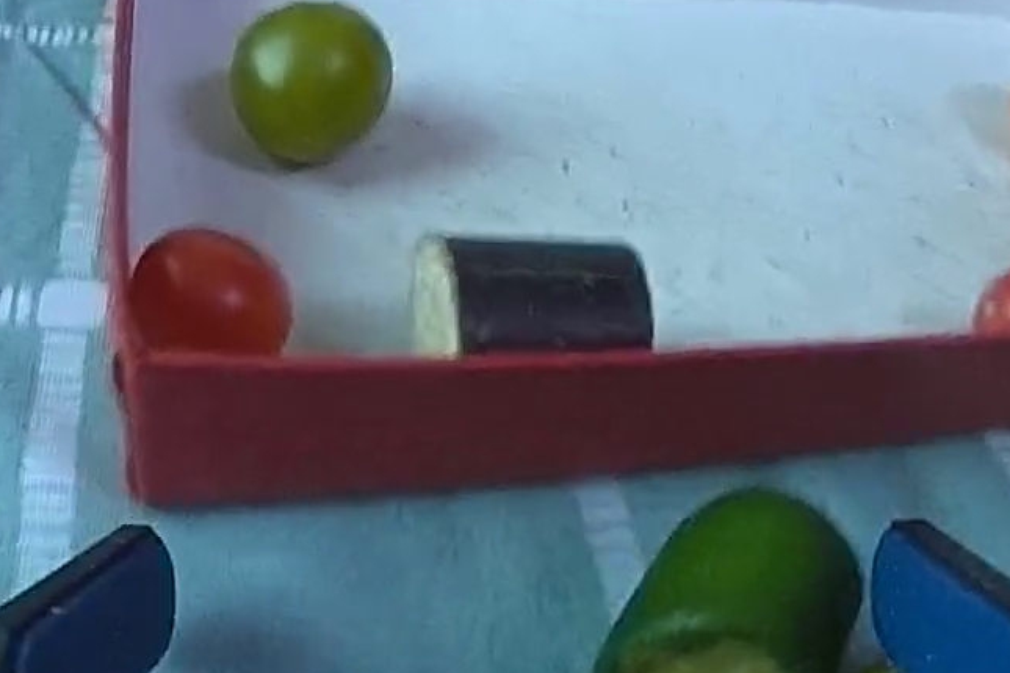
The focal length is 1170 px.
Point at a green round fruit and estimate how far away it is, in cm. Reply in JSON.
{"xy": [310, 68], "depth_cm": 23.2}
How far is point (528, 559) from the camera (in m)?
0.180
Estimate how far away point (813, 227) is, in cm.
26.6
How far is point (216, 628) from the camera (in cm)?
15.8
